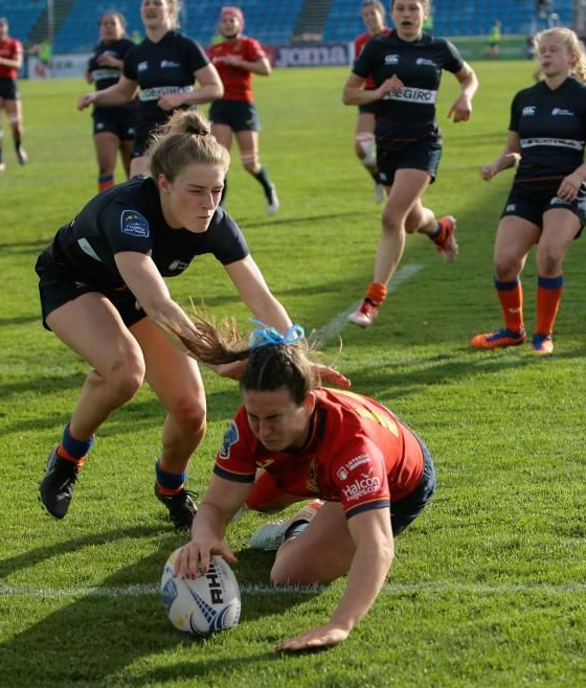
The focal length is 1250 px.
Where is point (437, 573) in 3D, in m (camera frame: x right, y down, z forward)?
(0.51, 0.80, 4.37)

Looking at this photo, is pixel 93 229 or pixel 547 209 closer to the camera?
pixel 93 229

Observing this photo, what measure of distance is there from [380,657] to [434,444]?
7.66 feet

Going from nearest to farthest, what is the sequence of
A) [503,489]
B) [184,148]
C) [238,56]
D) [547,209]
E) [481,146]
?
[184,148], [503,489], [547,209], [238,56], [481,146]

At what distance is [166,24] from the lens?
1057cm

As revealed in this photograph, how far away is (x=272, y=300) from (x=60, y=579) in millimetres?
1292

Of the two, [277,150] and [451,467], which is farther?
[277,150]

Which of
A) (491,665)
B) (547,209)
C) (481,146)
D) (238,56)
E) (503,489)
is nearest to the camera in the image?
(491,665)

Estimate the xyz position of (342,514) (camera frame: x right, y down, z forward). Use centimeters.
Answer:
(17, 59, 432)

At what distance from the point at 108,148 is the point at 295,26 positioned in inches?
1953

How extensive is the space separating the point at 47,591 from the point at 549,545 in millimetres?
1812

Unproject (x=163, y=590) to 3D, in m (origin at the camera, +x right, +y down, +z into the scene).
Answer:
(-0.42, 0.80, 4.05)

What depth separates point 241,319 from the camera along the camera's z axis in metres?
8.75

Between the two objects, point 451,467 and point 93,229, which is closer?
point 93,229

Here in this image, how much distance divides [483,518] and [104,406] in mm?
1560

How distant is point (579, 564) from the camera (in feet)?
14.3

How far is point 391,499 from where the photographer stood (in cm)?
431

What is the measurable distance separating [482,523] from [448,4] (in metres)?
56.8

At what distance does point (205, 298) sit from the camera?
962cm

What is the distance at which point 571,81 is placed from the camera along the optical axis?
24.9 feet

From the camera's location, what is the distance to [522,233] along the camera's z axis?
780cm

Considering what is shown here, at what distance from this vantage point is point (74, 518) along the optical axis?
5174mm

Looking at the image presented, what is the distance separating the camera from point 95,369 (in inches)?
194
